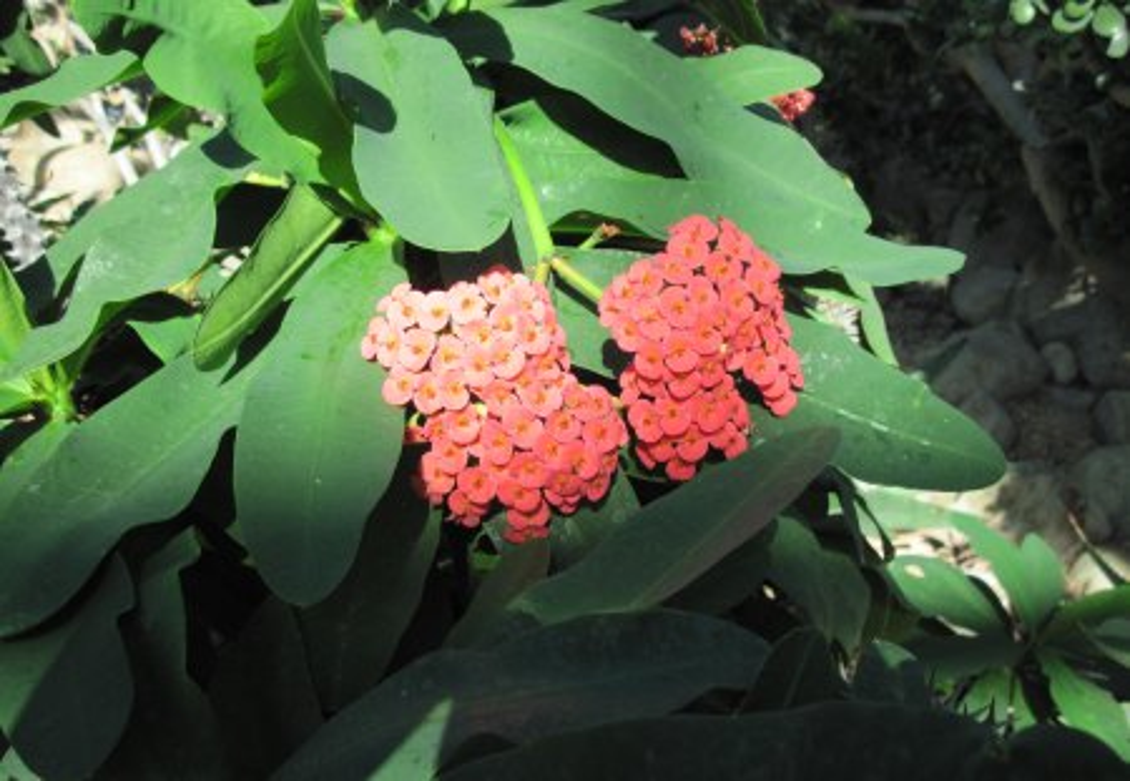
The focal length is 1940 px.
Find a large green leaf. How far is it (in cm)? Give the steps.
Location: (704, 139)
Opposite edges: (473, 13), (930, 274)
Size in pixels = sqrt((930 - 473)^2 + (274 - 13)^2) = 526 px
True size ≈ 19.3 cm
Depth = focal length * true size / size in pixels = 1940 * 19.3 / 526 = 71.2 cm
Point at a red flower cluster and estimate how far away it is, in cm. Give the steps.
Location: (495, 400)
Opposite edges: (408, 285), (573, 511)
Size in pixels = sqrt((573 - 408)^2 + (511 - 285)^2) = 280 px
True size ≈ 9.0 cm
Depth = focal length * true size / size in pixels = 1940 * 9.0 / 280 = 62.4 cm
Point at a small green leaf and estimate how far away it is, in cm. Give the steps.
Location: (317, 433)
Opposite edges: (287, 601), (352, 249)
Size in pixels = sqrt((352 - 287)^2 + (601 - 249)^2) = 358 px
True size ≈ 11.4 cm
Depth = focal length * true size / size in pixels = 1940 * 11.4 / 358 = 61.8 cm
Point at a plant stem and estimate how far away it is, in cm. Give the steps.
Location: (526, 202)
Opposite edges: (495, 116), (548, 277)
Size in pixels = sqrt((548 - 495)^2 + (277 - 116)^2) = 169 px
True size ≈ 5.9 cm
Depth = focal length * true size / size in pixels = 1940 * 5.9 / 169 = 67.7 cm
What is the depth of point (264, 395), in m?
0.630
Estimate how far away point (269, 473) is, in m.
0.614
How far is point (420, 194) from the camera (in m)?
0.636
